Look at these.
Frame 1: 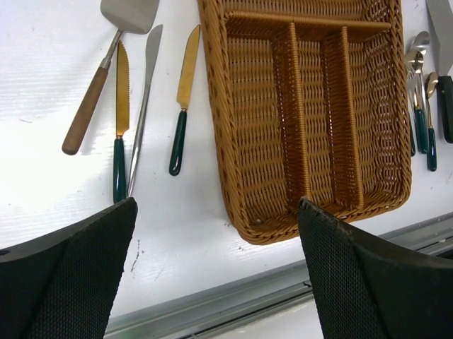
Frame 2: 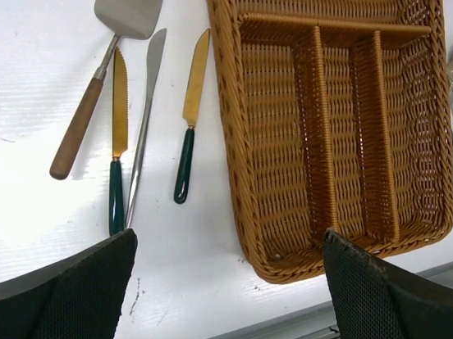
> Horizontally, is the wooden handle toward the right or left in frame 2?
Left
